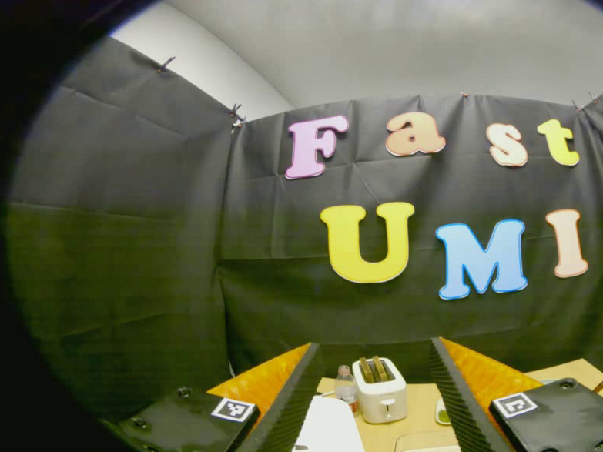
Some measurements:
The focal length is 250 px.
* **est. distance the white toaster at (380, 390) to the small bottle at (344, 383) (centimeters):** 11.2
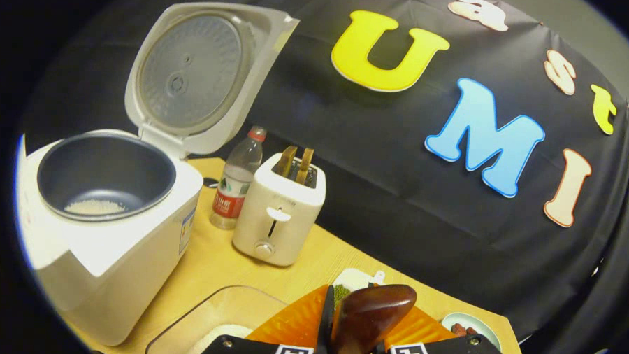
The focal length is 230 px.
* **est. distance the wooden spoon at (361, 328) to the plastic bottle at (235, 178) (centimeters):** 35.9
